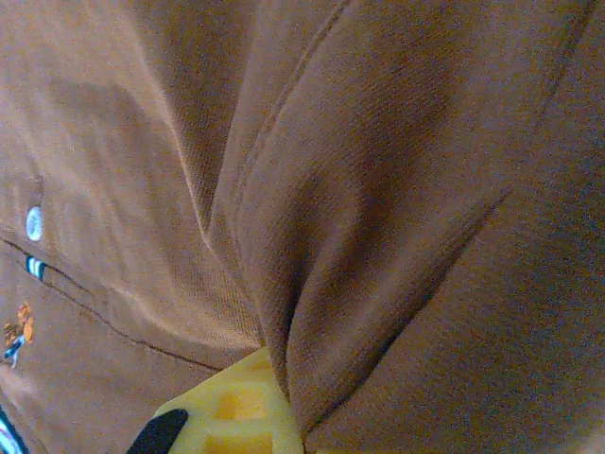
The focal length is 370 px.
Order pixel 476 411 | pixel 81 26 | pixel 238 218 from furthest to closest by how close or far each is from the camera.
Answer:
1. pixel 81 26
2. pixel 238 218
3. pixel 476 411

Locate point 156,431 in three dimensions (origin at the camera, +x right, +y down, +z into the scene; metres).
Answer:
(-0.023, 0.032, 0.057)

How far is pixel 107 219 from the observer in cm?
13.0

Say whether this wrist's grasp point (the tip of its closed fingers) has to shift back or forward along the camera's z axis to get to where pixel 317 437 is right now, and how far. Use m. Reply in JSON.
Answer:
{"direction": "back", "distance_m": 0.037}

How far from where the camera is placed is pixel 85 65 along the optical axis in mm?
125

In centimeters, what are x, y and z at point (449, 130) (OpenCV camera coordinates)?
(2.4, -1.6, 6.2)

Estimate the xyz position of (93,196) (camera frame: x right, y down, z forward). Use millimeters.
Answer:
(-77, -11, 134)

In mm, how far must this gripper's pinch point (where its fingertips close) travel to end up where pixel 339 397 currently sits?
33

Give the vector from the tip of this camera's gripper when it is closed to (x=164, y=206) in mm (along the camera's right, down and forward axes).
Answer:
(-45, -42, 22)

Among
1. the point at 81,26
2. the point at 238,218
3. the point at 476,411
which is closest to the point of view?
the point at 476,411

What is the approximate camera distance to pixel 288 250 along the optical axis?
0.07 m

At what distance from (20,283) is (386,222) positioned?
18.9 centimetres

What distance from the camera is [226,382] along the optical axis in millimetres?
73

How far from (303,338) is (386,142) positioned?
1.50 inches

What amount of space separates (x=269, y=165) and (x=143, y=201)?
6.4 centimetres

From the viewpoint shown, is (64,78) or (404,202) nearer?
(404,202)

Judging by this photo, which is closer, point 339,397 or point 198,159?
point 339,397

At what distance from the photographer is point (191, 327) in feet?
0.37

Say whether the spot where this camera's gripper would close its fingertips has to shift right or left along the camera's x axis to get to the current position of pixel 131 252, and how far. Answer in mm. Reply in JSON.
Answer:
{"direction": "left", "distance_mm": 59}

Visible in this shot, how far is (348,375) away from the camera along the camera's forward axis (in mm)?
61

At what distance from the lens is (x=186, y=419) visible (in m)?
0.06

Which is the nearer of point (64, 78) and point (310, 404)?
point (310, 404)

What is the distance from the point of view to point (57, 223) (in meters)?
0.15

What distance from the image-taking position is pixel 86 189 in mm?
137

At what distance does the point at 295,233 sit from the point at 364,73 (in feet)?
0.10
